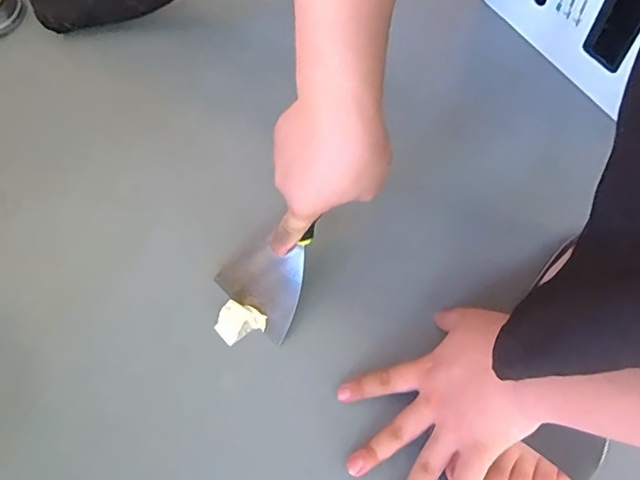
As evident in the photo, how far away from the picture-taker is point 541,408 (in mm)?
302

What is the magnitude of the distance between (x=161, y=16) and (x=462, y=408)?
0.614 m

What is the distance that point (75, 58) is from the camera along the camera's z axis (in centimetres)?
69.3

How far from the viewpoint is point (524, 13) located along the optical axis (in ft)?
1.926

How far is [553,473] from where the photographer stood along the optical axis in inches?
14.65

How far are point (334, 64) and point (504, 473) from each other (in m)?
0.318

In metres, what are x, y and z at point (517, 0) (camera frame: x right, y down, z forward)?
(0.231, -0.280, 0.586)

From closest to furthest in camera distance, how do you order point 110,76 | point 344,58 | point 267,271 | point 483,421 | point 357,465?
point 344,58 < point 483,421 < point 357,465 < point 267,271 < point 110,76

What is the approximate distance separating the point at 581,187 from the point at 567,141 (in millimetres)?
62

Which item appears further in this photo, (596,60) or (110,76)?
(110,76)

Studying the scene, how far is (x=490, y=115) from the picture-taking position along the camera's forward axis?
61.7 cm

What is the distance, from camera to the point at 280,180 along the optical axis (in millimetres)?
389

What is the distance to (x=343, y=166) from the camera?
35.4cm

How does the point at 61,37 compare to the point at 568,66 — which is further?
the point at 61,37

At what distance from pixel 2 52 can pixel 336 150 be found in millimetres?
616

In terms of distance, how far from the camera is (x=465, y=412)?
0.353 meters

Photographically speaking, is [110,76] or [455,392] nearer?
[455,392]

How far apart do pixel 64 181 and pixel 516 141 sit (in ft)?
1.922

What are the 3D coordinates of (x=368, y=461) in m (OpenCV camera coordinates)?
(0.039, 0.179, 0.405)

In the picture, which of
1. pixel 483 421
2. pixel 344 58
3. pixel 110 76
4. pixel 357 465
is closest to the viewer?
pixel 344 58

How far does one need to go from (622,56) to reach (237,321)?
0.458 meters

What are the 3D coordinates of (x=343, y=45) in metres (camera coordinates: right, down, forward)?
(0.015, -0.119, 0.308)

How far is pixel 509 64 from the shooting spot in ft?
2.028
